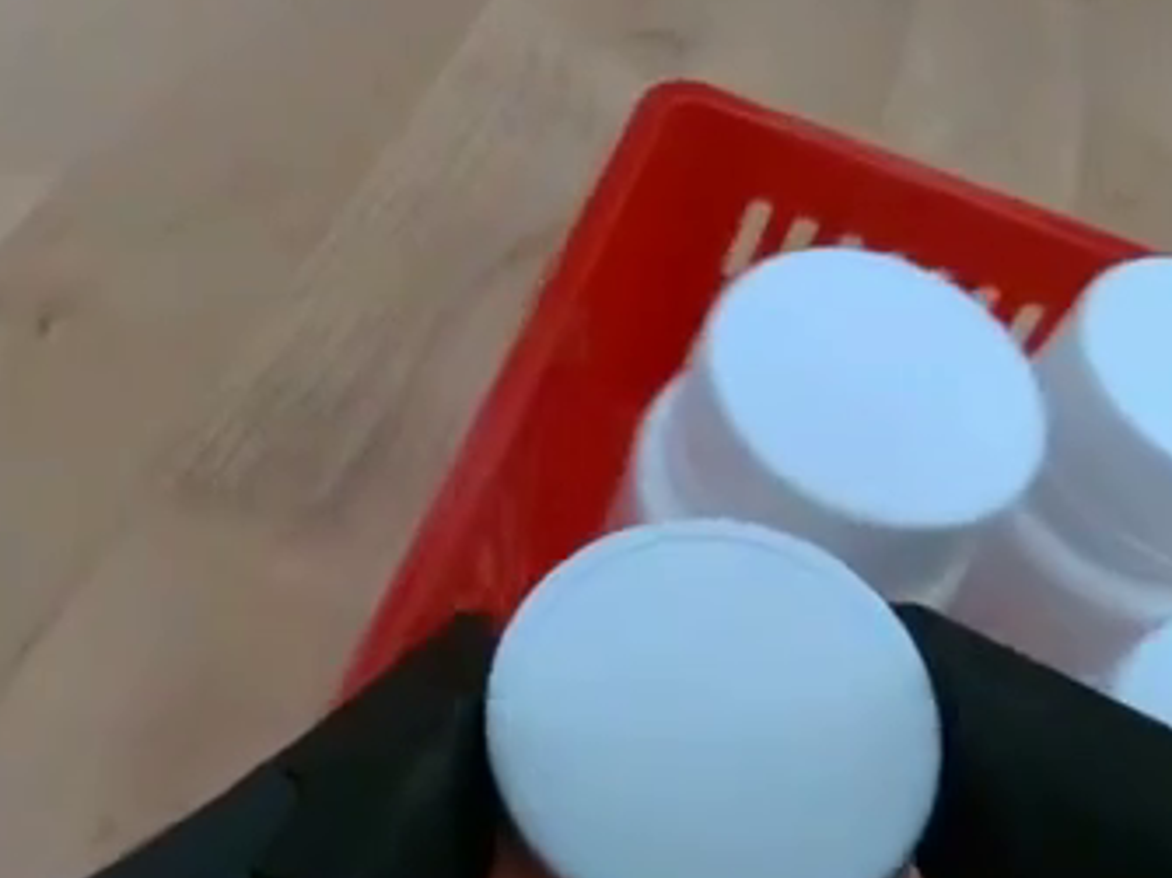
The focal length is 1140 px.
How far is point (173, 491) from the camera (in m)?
0.175
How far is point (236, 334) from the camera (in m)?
0.194
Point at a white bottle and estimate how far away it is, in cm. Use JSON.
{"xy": [841, 428], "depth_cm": 11.1}
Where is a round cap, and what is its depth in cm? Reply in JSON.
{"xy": [711, 683], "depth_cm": 8.8}
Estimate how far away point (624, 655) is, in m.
0.089
